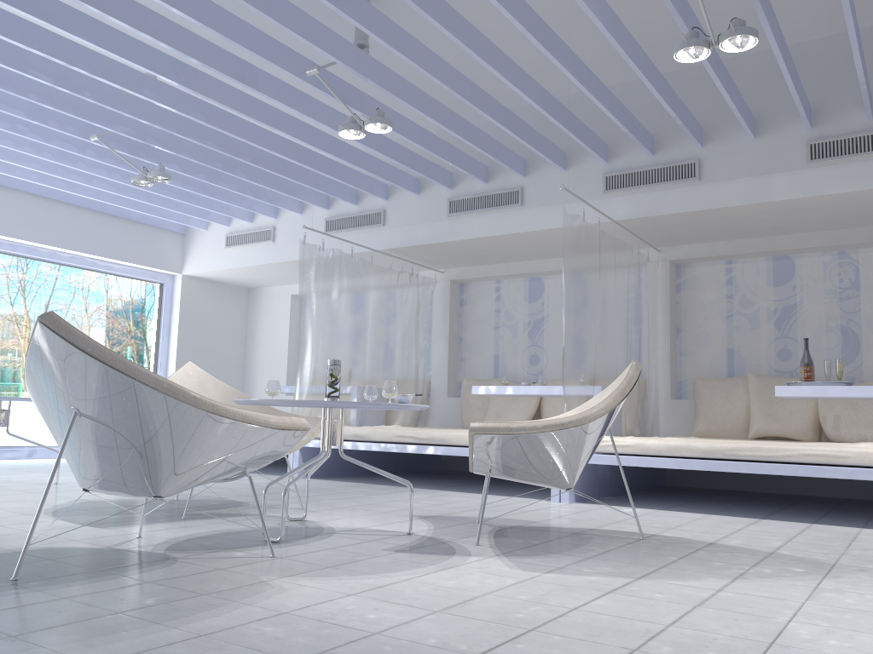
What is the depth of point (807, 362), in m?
4.80
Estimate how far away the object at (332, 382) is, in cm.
325.8
